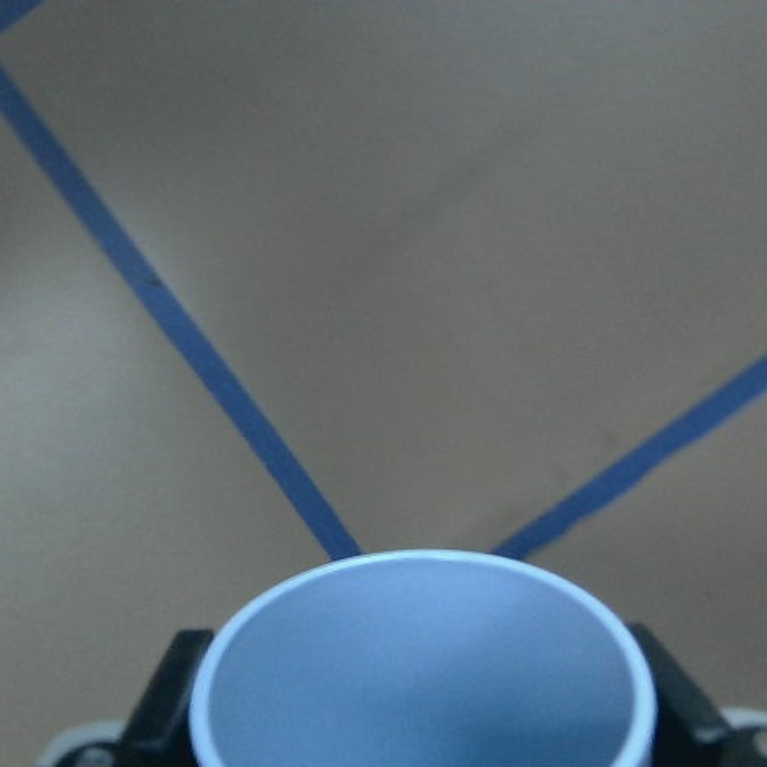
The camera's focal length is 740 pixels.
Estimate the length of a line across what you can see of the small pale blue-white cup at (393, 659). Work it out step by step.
True span ≈ 7.3 cm
Edge pixels: (205, 659), (643, 659)
Apparent span = 643 - 205 = 438 px
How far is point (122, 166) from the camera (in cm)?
24.7
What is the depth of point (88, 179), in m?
0.247
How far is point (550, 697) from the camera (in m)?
0.120
